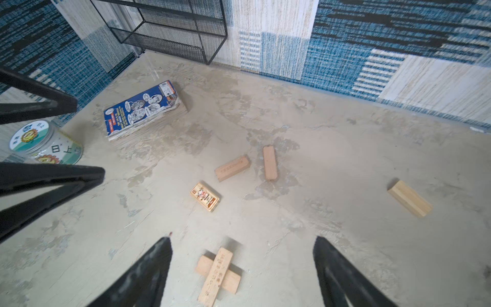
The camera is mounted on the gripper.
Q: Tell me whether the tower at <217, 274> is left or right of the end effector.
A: left
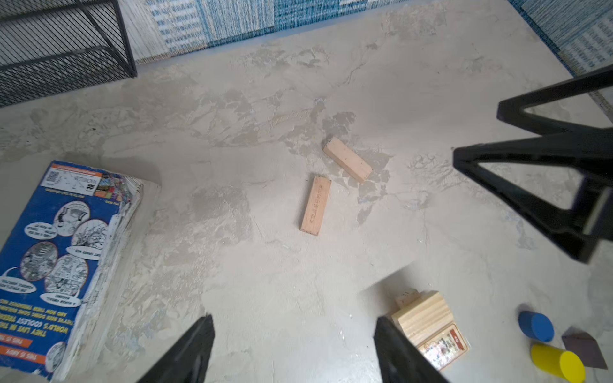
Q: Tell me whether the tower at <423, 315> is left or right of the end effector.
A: right
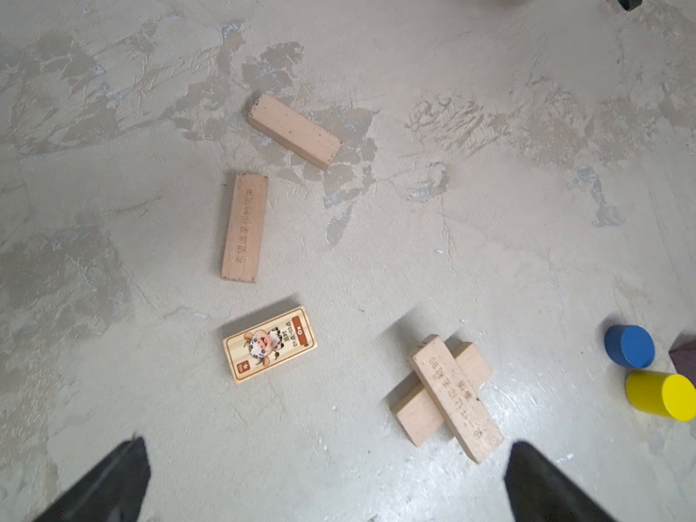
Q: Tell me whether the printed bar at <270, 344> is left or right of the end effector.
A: left
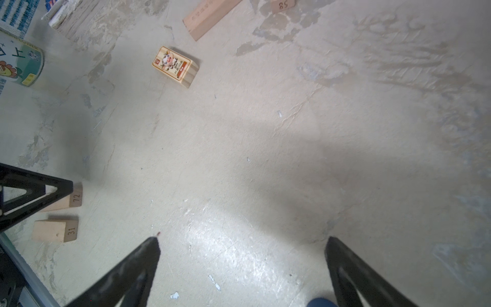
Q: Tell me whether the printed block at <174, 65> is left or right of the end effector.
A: left
